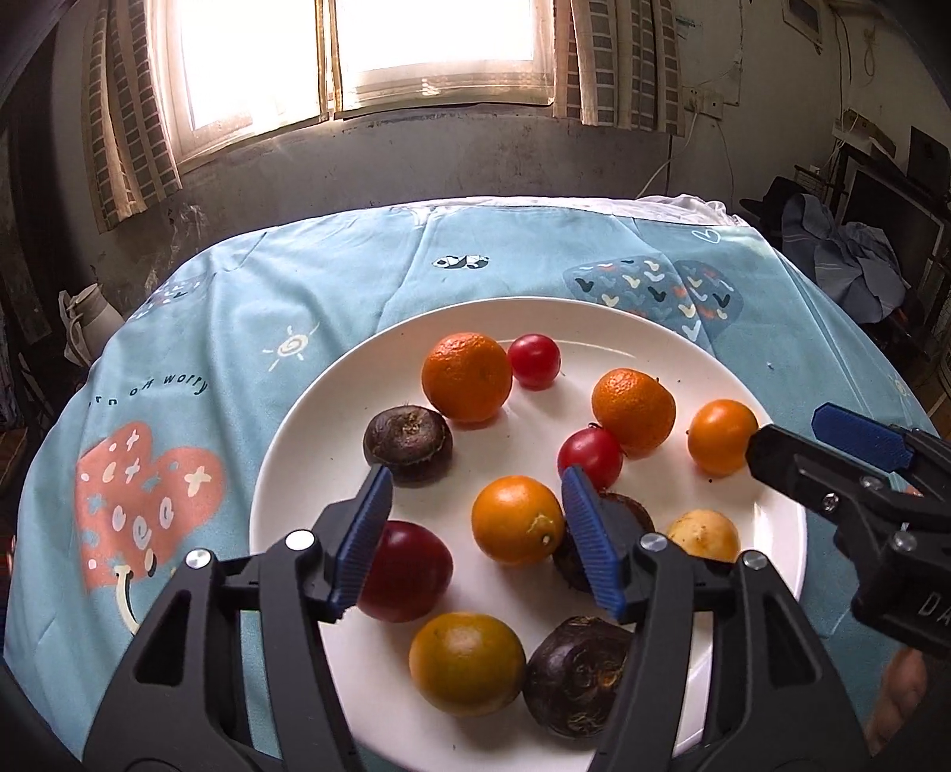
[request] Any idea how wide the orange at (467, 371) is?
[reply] Looks like 44 millimetres.
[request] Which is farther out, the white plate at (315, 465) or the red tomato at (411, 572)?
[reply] The white plate, by depth.
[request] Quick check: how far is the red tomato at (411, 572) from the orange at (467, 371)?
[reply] Roughly 97 millimetres in a straight line.
